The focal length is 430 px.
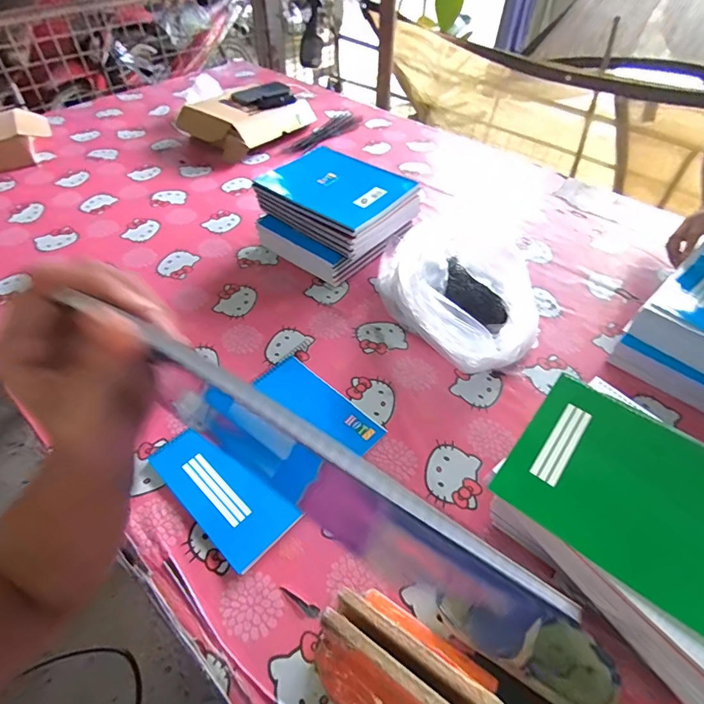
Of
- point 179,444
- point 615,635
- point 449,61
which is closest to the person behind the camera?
point 615,635

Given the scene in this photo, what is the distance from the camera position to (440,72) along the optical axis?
6.910 feet

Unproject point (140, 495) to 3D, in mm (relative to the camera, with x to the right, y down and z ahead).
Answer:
(-263, 178, 533)

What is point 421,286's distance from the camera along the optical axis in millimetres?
640

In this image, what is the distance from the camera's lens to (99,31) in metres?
1.419

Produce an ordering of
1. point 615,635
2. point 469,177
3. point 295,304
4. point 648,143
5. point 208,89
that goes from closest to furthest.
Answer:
point 615,635, point 295,304, point 469,177, point 208,89, point 648,143

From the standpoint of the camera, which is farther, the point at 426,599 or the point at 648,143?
the point at 648,143

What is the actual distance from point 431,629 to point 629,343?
500 millimetres

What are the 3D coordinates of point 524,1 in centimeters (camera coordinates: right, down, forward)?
(78.0, -158.7, 194.2)

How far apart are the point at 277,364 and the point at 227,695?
40.7 centimetres

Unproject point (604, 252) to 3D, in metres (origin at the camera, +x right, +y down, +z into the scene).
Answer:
(0.530, -0.207, 0.898)

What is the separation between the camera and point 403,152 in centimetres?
118.7

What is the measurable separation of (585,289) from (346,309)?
1.506 feet

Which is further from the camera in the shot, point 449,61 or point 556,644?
point 449,61

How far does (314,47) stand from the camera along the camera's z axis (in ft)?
6.479

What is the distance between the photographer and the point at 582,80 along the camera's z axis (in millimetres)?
1525

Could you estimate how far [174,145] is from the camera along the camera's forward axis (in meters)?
1.185

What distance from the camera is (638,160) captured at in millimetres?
1497

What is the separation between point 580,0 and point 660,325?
56.23 inches

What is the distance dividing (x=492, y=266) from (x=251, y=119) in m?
0.814

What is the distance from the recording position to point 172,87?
145.6 centimetres

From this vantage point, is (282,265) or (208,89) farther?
(208,89)

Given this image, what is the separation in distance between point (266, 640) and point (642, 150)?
1.799 m
